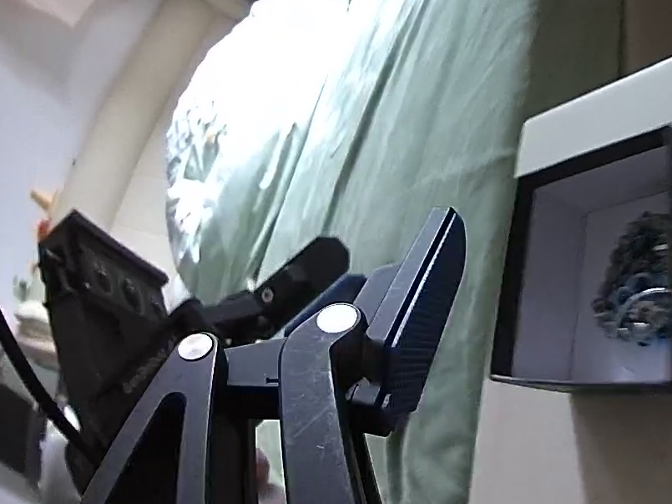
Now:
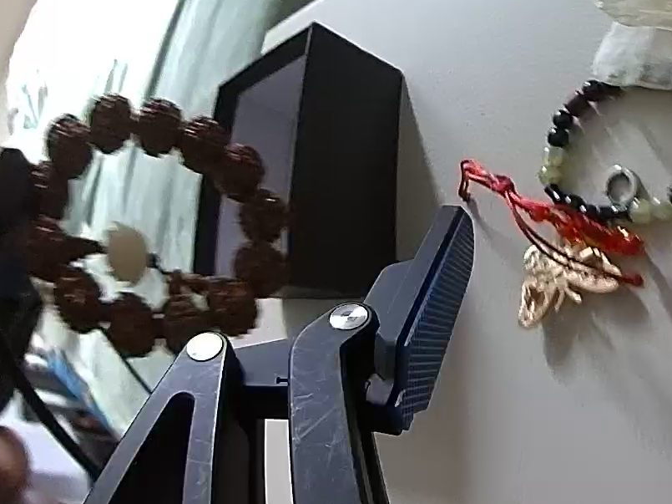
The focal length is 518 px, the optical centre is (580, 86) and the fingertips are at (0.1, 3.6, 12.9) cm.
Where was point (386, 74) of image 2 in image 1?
out of view
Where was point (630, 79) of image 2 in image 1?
out of view
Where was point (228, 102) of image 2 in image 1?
[525, 196]
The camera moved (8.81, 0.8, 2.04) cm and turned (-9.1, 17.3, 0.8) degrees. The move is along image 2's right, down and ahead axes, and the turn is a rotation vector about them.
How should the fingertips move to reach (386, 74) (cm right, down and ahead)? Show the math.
Match in image 1: out of view, so can't triangulate
Depth by eye ~ 24.5 cm
Right of the camera ~ -9.6 cm
Down from the camera ~ -0.6 cm
From the fingertips = (right, down, depth) - fingertips = (-9.6, -0.6, 24.5) - (0.1, 3.6, 12.9) = (-9.7, -4.2, 11.6) cm
Would closing now pinch that exact spot? no
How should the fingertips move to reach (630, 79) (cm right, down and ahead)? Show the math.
Match in image 1: out of view, so can't triangulate
Depth by eye ~ 17.2 cm
Right of the camera = (x - centre x) * depth / focal length = (630 - 580) * 17.2 / 518 = 1.7 cm
Down from the camera = (y - centre y) * depth / focal length = (79 - 86) * 17.2 / 518 = -0.2 cm
From the fingertips = (right, down, depth) - fingertips = (1.7, -0.2, 17.2) - (0.1, 3.6, 12.9) = (1.6, -3.8, 4.3) cm
Would closing now pinch that exact spot? no
